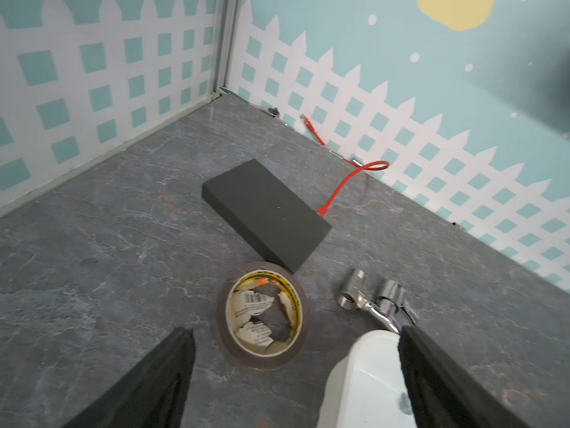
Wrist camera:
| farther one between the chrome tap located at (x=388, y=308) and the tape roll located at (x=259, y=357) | chrome tap |
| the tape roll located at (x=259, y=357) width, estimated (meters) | 0.095 |
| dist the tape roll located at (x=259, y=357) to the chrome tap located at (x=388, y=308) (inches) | 6.6 |
